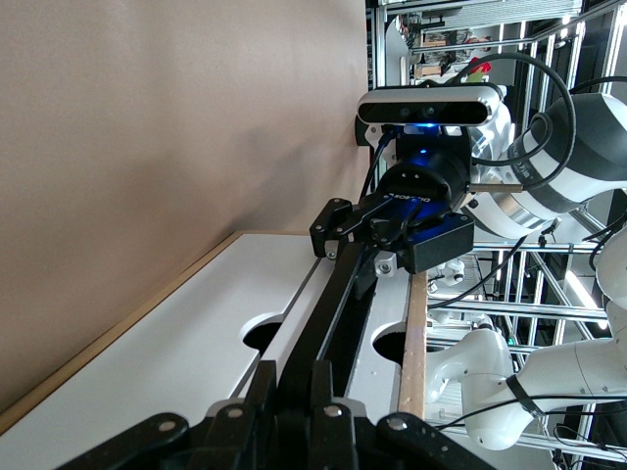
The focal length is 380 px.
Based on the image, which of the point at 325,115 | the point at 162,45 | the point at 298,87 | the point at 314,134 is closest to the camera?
the point at 162,45

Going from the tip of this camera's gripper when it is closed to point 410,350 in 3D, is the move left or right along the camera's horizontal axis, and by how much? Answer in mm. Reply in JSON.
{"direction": "right", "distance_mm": 65}

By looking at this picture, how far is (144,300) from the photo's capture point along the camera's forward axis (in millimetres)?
294

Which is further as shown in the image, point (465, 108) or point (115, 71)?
point (465, 108)

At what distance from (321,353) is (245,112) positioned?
0.354 m

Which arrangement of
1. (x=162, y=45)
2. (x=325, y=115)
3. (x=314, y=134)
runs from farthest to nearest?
(x=325, y=115)
(x=314, y=134)
(x=162, y=45)

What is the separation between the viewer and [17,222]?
19.8cm

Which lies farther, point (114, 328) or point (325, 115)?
point (325, 115)

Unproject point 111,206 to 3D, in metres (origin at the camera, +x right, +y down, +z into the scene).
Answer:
(-0.140, -0.023, 0.257)

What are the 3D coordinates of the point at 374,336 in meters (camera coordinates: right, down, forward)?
(0.036, 0.060, 0.233)

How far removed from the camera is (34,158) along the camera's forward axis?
206 mm

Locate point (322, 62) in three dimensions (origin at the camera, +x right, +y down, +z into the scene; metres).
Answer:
(0.012, -0.356, 0.759)

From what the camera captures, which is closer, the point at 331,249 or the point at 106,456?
the point at 106,456

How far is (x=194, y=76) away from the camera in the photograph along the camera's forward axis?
0.345m

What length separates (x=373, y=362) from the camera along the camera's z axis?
0.212 meters

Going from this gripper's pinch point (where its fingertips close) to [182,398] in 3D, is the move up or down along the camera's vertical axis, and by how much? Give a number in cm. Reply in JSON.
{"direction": "down", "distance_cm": 2.4}

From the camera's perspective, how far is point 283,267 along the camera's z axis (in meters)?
0.334

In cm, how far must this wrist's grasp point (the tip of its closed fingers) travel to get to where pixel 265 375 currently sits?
2.2

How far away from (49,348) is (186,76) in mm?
240

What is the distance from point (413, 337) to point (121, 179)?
224 mm

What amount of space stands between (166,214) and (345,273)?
0.557ft

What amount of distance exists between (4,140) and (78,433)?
6.02 inches

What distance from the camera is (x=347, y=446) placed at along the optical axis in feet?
0.307

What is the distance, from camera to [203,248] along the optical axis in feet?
1.212

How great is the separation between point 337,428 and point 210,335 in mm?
169

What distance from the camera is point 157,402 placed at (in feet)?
0.669

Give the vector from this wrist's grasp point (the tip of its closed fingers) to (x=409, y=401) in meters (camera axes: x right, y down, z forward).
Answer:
(0.055, 0.017, 0.020)
